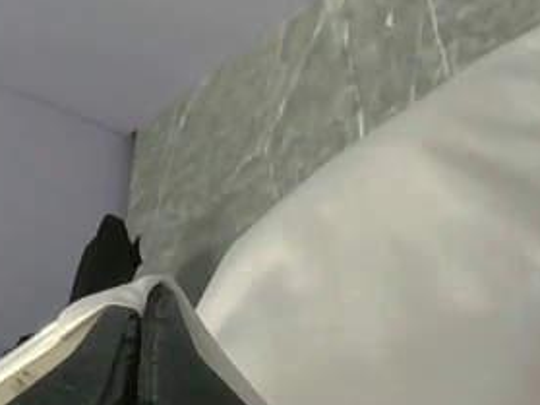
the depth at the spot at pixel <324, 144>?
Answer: About 751 millimeters.
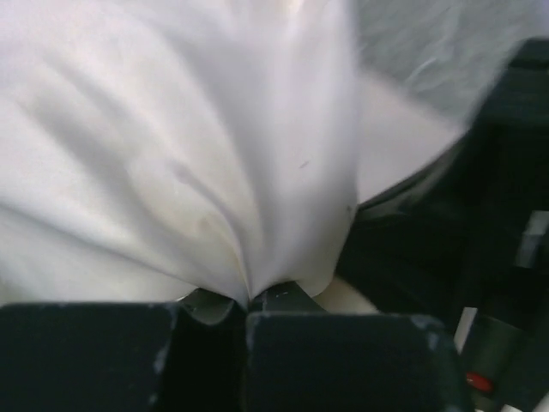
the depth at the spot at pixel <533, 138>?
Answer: About 70 millimeters.
